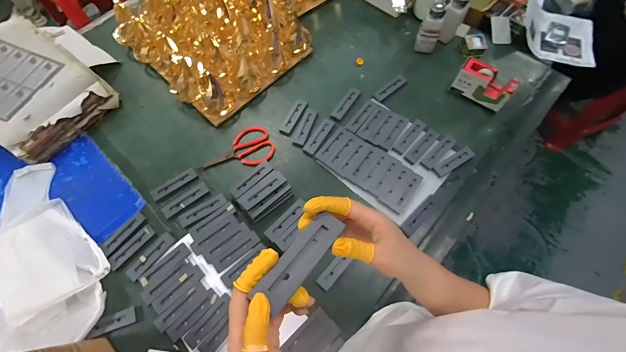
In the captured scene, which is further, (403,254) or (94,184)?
(94,184)

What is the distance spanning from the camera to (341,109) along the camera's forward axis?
0.772 m

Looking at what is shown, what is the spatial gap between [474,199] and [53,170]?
1.007 m

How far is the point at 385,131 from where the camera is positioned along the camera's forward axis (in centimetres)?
74.0

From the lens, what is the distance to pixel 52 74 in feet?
2.406

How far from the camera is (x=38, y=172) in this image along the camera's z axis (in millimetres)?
704

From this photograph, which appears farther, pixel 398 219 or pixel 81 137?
pixel 81 137

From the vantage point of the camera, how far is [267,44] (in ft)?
2.658

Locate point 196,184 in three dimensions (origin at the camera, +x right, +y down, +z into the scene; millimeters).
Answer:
(-273, 20, 693)

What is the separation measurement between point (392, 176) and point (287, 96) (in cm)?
34.9

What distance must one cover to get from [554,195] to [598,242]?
0.860 ft

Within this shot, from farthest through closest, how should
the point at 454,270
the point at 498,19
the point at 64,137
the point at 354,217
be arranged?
the point at 454,270
the point at 498,19
the point at 64,137
the point at 354,217

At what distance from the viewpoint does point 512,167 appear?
1455 millimetres

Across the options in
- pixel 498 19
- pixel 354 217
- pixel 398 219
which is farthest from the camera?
pixel 498 19

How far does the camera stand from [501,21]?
83.9cm

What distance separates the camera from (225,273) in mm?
615

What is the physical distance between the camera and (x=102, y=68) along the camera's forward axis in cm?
82.6

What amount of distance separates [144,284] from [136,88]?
0.519 m

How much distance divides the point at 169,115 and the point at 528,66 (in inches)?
38.27

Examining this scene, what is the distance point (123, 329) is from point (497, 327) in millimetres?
639

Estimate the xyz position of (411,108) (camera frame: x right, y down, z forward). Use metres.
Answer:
(0.261, -0.177, 0.782)

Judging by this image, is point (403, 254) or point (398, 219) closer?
point (403, 254)

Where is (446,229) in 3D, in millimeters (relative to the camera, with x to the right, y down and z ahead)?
(301, 122, 669)
